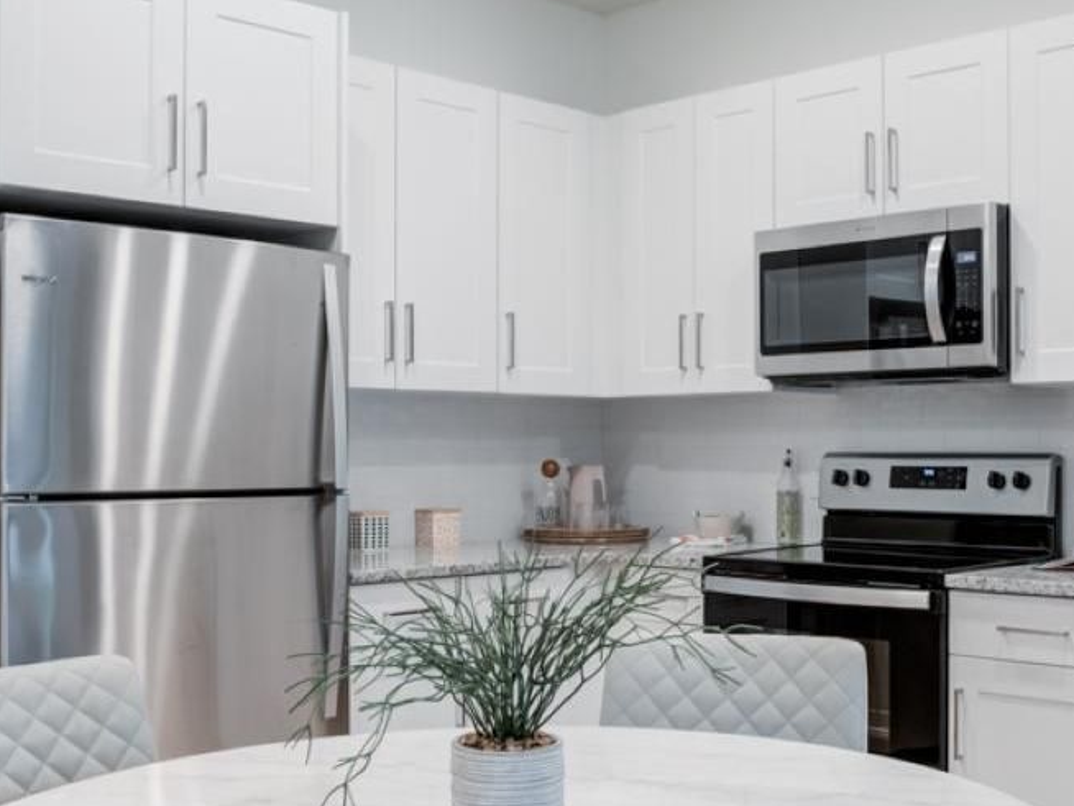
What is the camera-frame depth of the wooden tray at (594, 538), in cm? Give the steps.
Edges: (520, 537), (652, 535)
Real size across the view ~ 39.2 cm
Size in the image = sqrt((652 - 520)**2 + (537 - 535)**2) = 132 px
Focal length ~ 1490 px
Distance = focal length * real size / size in the image = 1490 * 39.2 / 132 = 442.5 cm
